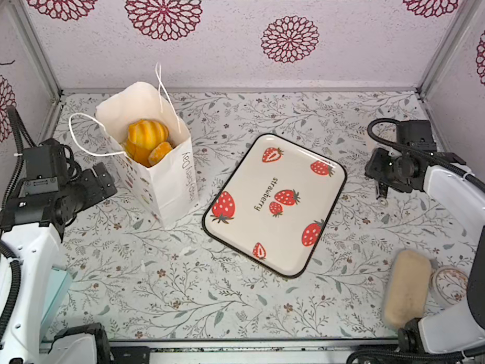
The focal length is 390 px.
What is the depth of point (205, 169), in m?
1.063
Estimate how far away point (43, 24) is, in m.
1.094
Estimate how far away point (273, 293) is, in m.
0.851
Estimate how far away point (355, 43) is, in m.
1.157
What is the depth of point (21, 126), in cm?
68.2
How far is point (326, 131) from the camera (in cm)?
115.0
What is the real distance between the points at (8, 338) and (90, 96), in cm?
89.7
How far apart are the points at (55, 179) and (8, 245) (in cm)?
12.4
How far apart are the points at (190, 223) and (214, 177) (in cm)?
14.7
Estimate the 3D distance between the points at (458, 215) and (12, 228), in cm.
62.4
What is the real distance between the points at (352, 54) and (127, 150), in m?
0.732
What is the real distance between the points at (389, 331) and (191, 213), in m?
0.498
